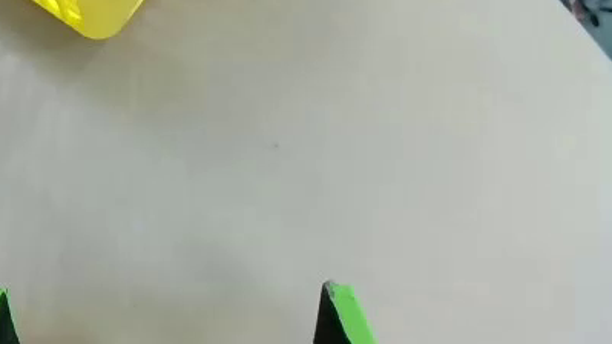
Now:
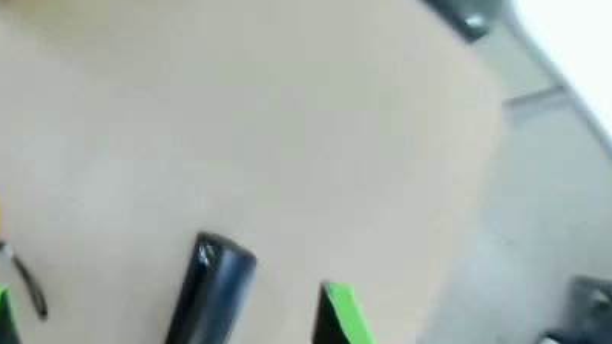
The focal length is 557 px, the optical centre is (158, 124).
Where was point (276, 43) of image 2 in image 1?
[476, 137]
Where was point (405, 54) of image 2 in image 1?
out of view
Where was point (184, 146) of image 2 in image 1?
hidden
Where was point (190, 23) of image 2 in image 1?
[364, 107]
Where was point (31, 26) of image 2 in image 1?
[121, 108]
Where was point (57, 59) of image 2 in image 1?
[161, 162]
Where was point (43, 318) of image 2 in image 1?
out of view
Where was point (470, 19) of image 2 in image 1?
hidden
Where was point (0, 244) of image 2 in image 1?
out of view
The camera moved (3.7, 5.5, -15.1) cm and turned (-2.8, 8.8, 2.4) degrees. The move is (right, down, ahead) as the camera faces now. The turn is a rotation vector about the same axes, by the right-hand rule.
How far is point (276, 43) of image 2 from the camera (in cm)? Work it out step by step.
Same point in image 1: (476, 137)
Lens distortion: too large to triangulate
Estimated depth ~ 46.2 cm
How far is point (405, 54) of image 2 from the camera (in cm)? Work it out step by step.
Same point in image 1: out of view, so can't triangulate
Estimated depth ~ 50.1 cm
